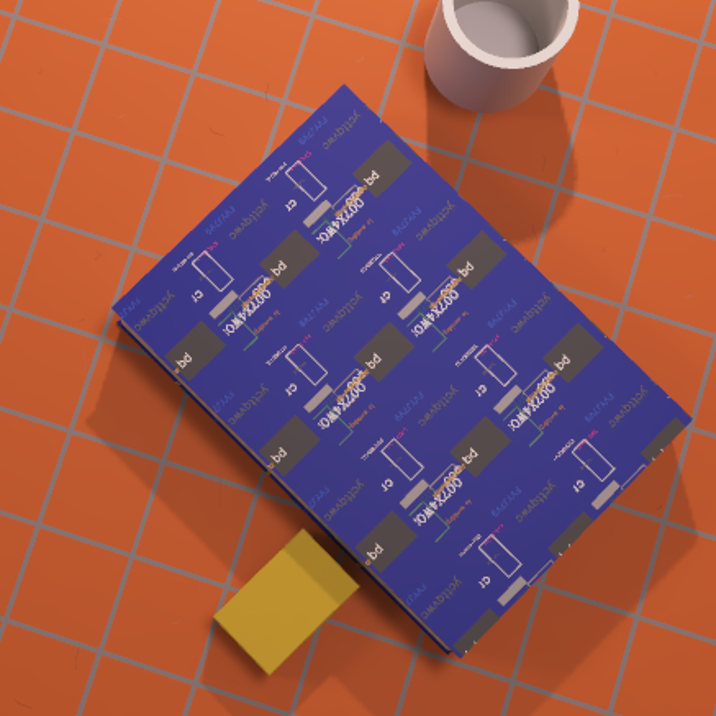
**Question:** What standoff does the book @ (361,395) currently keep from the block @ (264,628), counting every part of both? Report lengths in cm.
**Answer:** 0.7 cm.

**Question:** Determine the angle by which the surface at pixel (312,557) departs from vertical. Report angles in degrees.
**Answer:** 90°.

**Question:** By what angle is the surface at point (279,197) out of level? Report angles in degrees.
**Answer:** 0°.

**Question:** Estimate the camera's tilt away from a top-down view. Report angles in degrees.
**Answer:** 11°.

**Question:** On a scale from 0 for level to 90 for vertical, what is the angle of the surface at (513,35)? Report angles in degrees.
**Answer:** 0°.

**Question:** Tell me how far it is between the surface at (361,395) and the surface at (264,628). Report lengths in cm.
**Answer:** 10.6 cm.

